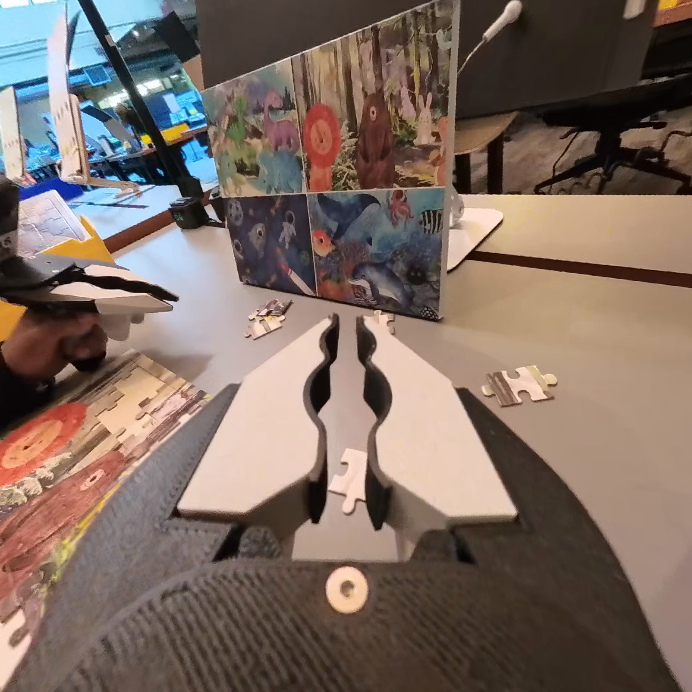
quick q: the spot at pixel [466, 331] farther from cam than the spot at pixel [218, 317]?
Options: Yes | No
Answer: No
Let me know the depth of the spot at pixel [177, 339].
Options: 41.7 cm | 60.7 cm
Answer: 41.7 cm
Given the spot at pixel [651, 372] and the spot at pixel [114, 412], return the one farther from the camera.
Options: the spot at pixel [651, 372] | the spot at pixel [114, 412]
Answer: the spot at pixel [114, 412]
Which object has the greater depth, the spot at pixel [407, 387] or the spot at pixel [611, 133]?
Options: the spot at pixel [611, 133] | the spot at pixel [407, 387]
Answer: the spot at pixel [611, 133]
